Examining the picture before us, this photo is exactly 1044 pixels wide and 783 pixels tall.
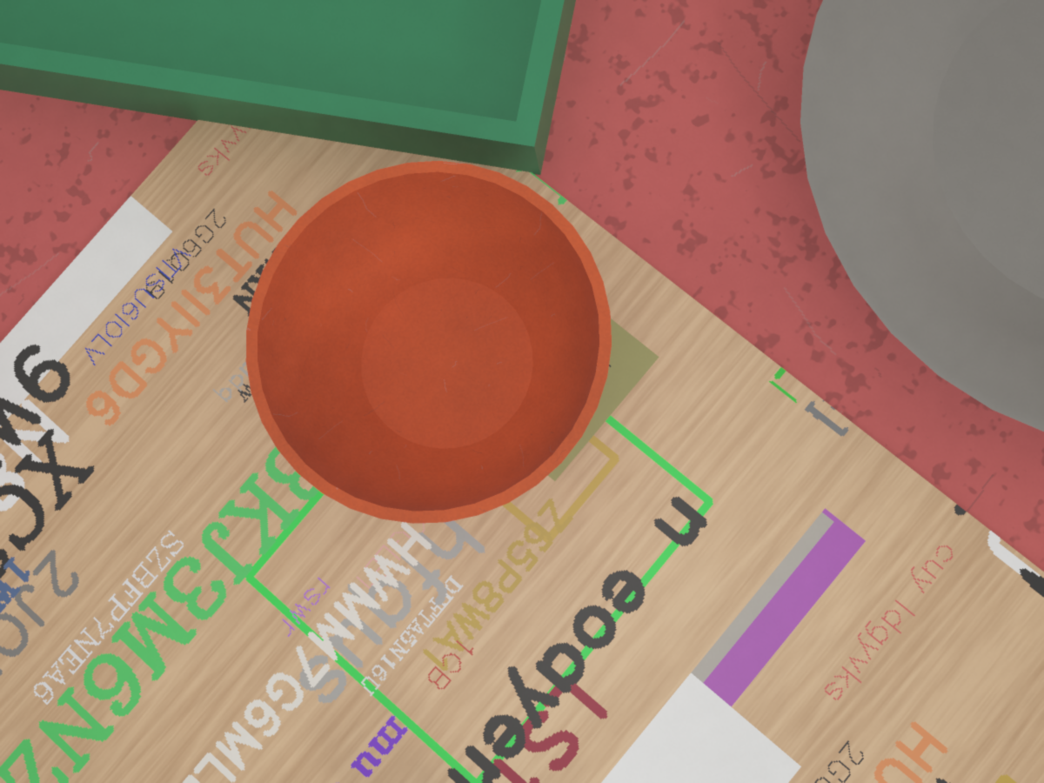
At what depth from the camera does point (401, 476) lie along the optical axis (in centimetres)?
31.3

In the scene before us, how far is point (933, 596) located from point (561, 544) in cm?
9.9

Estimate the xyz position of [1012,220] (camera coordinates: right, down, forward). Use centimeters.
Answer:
(13.3, -4.7, 32.0)

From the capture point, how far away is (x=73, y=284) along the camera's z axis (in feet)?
1.132

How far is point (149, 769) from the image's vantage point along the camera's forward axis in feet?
1.049

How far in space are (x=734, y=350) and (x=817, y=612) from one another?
7.4cm

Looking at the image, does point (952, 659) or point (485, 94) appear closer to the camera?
point (952, 659)

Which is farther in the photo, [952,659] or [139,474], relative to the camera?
[139,474]

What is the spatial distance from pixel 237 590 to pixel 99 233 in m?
0.114

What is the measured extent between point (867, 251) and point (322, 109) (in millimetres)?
152

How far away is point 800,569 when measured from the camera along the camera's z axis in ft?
1.026

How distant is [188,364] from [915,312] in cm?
20.1

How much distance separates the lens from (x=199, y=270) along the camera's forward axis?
34.2cm

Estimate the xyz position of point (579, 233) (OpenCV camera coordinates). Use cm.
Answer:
(1.6, -4.5, 33.3)

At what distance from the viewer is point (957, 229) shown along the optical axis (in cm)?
32.0

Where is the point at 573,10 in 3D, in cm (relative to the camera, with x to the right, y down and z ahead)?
(1.5, -11.2, 34.5)

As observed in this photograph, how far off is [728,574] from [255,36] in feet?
0.684

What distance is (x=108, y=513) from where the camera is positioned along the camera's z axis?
333 millimetres

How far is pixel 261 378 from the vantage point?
297 mm

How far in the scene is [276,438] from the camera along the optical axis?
29.4cm
